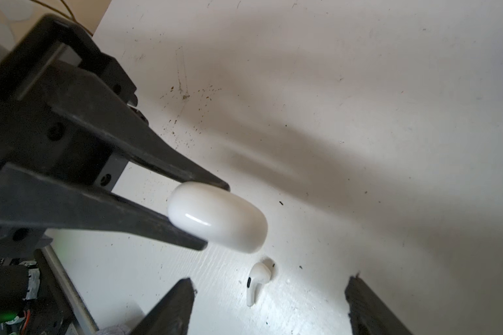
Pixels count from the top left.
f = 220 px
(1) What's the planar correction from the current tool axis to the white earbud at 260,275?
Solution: 0.005 m to the left and 0.060 m down
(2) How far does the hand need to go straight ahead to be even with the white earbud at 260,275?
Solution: roughly 0.055 m
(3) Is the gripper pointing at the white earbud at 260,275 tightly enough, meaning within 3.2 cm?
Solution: no
